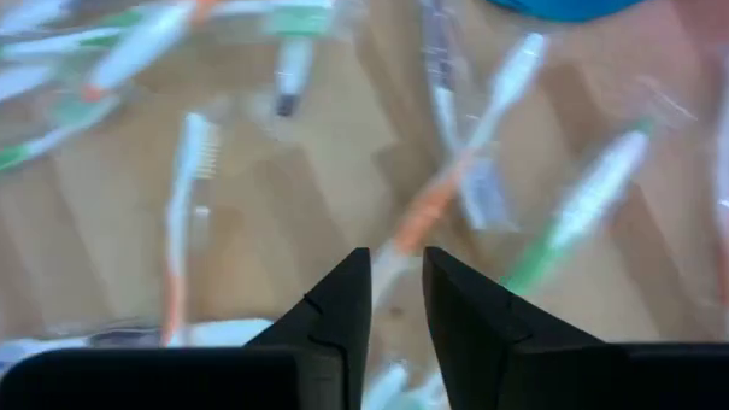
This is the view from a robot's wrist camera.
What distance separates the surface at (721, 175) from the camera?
0.162 metres.
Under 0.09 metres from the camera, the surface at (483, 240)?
Nope.
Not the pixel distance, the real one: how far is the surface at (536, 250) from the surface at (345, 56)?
0.126 metres.
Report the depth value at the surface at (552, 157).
0.174 metres.
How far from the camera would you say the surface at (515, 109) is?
0.176 metres.
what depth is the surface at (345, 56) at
0.189 metres.
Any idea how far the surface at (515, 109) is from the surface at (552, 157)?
0.027 metres.
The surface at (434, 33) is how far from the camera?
0.177 metres.
